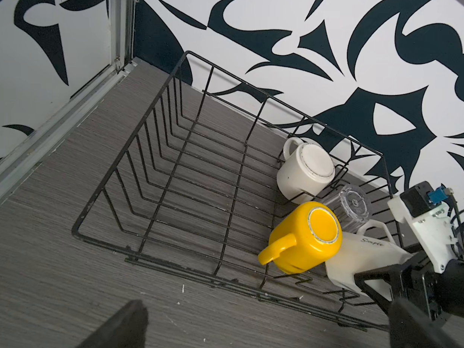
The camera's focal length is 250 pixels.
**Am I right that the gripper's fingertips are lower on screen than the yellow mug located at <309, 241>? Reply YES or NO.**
YES

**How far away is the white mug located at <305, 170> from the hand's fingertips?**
34.3 cm

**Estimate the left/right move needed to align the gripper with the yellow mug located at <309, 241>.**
Right by 6.0 cm

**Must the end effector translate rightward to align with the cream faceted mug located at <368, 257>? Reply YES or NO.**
YES

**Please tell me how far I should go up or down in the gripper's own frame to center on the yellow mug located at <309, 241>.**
Down by 13.3 cm

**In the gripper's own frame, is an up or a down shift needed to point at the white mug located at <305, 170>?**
Down

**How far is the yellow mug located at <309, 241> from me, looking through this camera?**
32.7 cm

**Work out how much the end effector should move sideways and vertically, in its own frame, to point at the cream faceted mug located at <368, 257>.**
Right by 14.1 cm, down by 15.8 cm

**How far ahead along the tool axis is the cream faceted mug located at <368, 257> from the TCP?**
19.1 cm

